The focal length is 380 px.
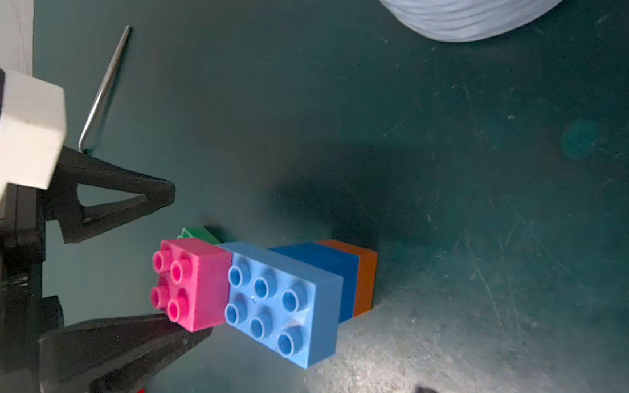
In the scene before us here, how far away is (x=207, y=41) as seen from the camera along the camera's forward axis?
0.315 metres

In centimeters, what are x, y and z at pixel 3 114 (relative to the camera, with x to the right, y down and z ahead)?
(-10.1, -2.5, 11.0)

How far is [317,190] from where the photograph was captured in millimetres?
244

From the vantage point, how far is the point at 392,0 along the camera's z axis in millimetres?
163

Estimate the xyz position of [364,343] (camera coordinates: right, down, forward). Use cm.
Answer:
(2.6, 7.7, 22.2)

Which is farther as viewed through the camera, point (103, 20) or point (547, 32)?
point (103, 20)

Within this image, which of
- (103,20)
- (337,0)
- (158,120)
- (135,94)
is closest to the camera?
(337,0)

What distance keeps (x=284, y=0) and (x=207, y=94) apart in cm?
9.4

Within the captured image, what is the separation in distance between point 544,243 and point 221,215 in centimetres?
20.6

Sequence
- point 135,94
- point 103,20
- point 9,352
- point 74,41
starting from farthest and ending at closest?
point 74,41 > point 103,20 > point 135,94 > point 9,352

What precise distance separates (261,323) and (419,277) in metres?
0.089

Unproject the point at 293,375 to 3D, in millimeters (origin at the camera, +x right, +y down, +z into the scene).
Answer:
(-15, 108, 250)

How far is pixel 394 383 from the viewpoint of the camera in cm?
21.1

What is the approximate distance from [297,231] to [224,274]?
0.288 feet

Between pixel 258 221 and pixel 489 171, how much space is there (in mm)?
147

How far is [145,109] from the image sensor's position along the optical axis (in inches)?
14.64

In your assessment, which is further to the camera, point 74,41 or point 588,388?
point 74,41

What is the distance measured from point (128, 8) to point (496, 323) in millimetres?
435

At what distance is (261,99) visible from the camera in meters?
0.276

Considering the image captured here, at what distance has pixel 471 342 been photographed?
191 mm

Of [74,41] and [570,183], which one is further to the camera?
[74,41]

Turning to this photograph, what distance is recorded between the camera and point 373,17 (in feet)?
0.741

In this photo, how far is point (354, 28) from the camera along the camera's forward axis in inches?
9.17
